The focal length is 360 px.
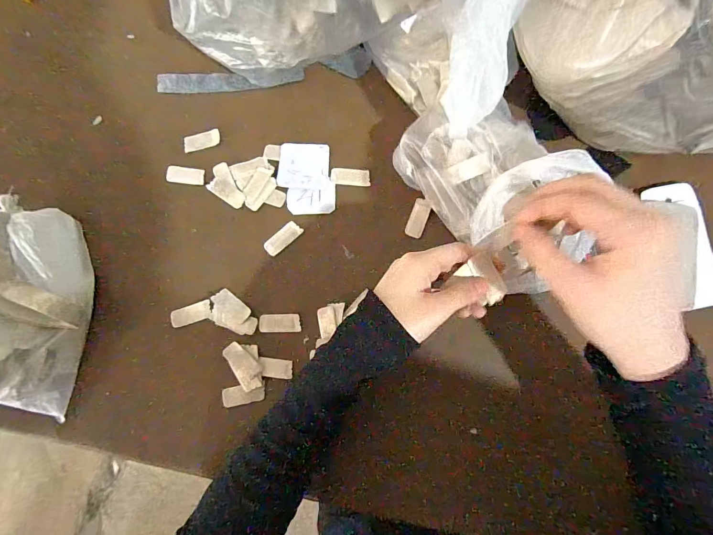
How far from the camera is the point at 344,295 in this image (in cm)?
36.6

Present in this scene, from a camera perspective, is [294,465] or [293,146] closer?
[294,465]

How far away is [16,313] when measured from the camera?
1.131 ft

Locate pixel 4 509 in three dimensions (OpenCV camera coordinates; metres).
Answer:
(-0.989, 0.680, 1.020)

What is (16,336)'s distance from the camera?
33.9cm

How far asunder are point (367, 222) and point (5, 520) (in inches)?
55.45

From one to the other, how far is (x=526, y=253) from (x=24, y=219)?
1.476 feet

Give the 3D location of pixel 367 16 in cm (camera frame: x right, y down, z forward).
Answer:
(1.0, -23.3, 33.8)

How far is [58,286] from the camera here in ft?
1.14

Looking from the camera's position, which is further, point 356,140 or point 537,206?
point 356,140

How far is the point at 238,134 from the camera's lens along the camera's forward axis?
39.3 centimetres

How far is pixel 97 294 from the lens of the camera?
372 mm

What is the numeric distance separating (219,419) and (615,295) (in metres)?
0.34

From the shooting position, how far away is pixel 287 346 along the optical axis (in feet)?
1.20

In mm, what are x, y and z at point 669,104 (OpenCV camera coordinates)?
(271, -141, 314)

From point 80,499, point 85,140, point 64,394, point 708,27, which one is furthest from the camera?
point 80,499

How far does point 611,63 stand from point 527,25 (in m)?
0.08

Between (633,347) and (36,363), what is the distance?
1.592ft

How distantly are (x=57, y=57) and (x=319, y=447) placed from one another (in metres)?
0.53

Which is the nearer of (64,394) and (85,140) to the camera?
(64,394)

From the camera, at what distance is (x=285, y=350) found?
364 mm

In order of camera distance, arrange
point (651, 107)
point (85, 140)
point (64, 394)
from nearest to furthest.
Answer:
point (651, 107), point (64, 394), point (85, 140)

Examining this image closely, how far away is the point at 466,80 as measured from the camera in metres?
0.29
